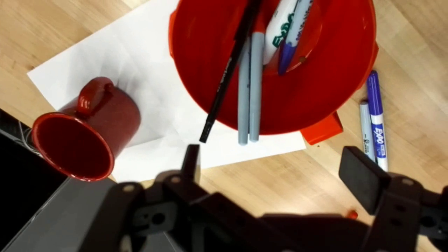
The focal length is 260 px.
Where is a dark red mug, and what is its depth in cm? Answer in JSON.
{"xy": [83, 134], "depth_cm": 32.1}
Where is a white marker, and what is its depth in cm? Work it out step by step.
Pixel: (277, 29)
Edge pixels: (267, 26), (286, 35)
Size in the image = sqrt((286 - 267)**2 + (35 - 26)**2) = 21 px
True size ~ 1.7 cm
Distance from the camera = focal length * true size / size in the image = 260 * 1.7 / 21 = 21.0 cm
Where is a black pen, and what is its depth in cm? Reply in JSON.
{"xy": [233, 58], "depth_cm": 20.3}
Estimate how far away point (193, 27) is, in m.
0.203
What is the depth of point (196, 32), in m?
0.210
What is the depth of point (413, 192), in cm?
10.8
